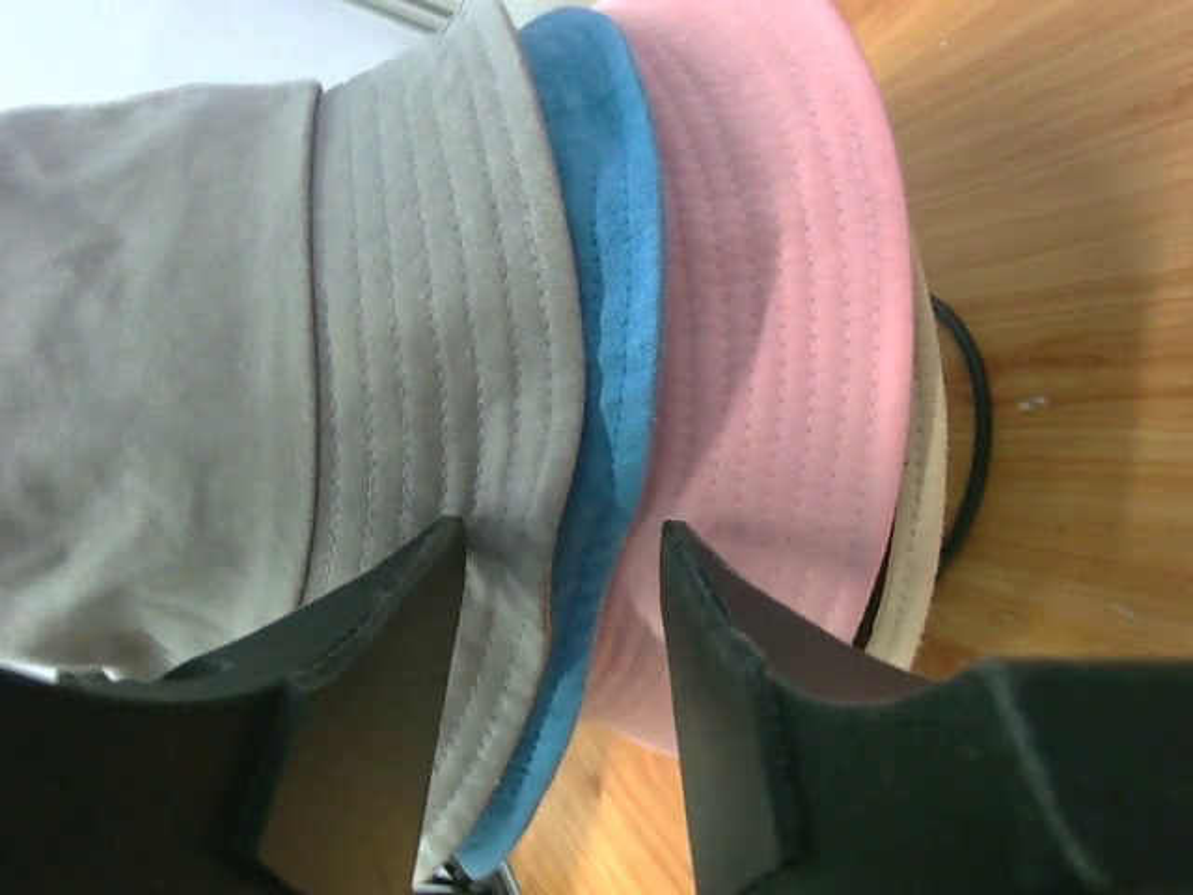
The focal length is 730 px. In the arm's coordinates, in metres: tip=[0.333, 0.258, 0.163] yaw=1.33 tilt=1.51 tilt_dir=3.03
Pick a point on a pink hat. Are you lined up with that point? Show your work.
Pink hat: pixel (785, 392)
Where the gripper would land if lowered straight down: (1045, 635)
Error right in the picture ≈ 0.039 m, after correcting for the viewing angle (in raw pixels, the point is left of the landing spot)
Error up in the picture ≈ 0.021 m
Picture right, in the arm's axes = (cos(yaw), sin(yaw)) = (cos(1.33), sin(1.33)) = (0.238, 0.971)
Picture up, in the arm's axes = (-sin(yaw), cos(yaw)) = (-0.971, 0.238)
Move = error right × picture right + error up × picture up = 0.039 × (0.238, 0.971) + 0.021 × (-0.971, 0.238) = (-0.011, 0.043) m
Goal = tip + move = (0.333, 0.258) + (-0.011, 0.043) = (0.322, 0.301) m
Distance to move = √((-0.011)² + 0.043²) = 0.044 m
Lined up (within 0.02 m)? 0.044 ≥ 0.02, so no
